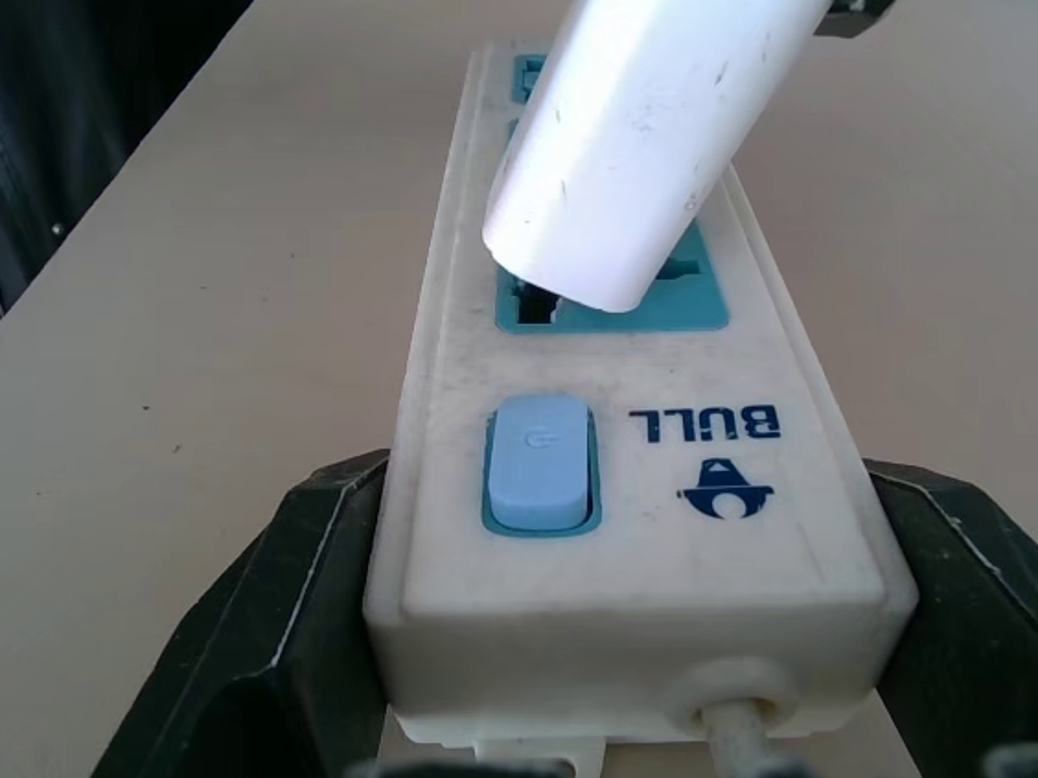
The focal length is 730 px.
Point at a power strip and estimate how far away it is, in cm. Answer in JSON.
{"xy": [624, 532], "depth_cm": 7.6}
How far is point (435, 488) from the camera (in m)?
0.079
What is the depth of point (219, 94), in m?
0.242
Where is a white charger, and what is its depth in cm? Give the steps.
Pixel: (645, 131)
Opposite edges: (574, 2), (740, 142)
Apparent size = sqrt((740 - 574)**2 + (142 - 2)**2) = 217 px
Physical size ~ 2.4 cm
Distance from the camera = focal length * physical size / apparent size = 730 * 2.4 / 217 = 8.1 cm
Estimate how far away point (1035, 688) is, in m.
0.060
